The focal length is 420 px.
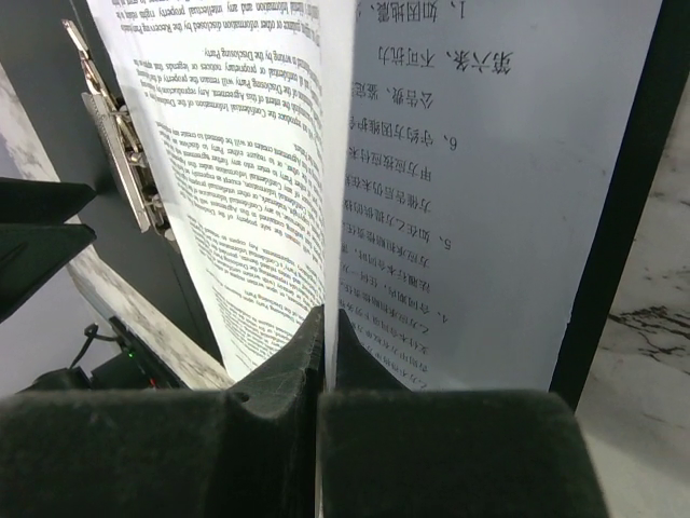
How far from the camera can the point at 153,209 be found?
229 millimetres

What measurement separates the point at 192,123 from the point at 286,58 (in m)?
0.070

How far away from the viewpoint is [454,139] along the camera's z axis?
0.315 ft

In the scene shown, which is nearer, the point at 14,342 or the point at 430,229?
the point at 430,229

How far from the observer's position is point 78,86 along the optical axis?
0.256m

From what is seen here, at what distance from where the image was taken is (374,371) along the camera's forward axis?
0.088 meters

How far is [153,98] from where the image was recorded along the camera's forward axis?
18.6cm

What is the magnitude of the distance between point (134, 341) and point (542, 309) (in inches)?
23.72

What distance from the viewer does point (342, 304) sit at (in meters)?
0.162

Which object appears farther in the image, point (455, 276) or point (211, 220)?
point (211, 220)

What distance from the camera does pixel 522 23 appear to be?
0.076 m

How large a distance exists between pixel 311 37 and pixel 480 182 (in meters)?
0.060

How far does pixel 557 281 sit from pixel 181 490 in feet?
0.294

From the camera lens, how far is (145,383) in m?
0.579

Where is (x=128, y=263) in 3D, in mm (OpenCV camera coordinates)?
(-203, 2, 387)

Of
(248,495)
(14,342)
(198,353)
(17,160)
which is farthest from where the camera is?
(14,342)

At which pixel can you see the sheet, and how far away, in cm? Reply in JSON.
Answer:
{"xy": [259, 161], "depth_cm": 15.9}

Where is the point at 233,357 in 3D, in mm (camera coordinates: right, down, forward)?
(-78, 65, 286)
